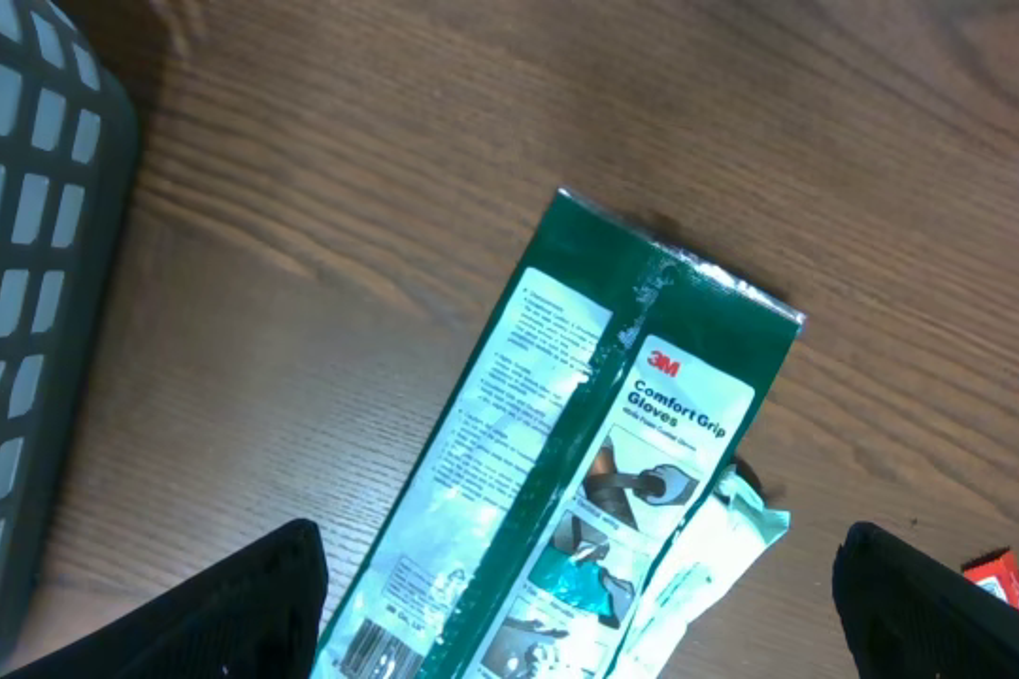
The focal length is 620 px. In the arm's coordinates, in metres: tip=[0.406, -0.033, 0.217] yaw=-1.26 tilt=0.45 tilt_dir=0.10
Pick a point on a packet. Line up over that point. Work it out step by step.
Packet: at (629, 357)
Going straight down, the gripper lands at: (530, 399)
Gap right in the image ≈ 0.048 m
Gap up in the image ≈ 0.021 m
Image right, in the arm's axes = (cos(yaw), sin(yaw)) = (cos(-1.26), sin(-1.26)) = (0.306, -0.952)
Image up, in the arm's axes = (-sin(yaw), cos(yaw)) = (0.952, 0.306)
Move = gap right × image right + gap up × image up = 0.048 × (0.306, -0.952) + 0.021 × (0.952, 0.306) = (0.035, -0.039) m
Target = tip + move = (0.406, -0.033) + (0.035, -0.039) = (0.441, -0.072) m
Distance to move = √(0.035² + (-0.039)²) = 0.052 m
Lined up to begin with (within 0.02 m)? 0.052 ≥ 0.02, so no
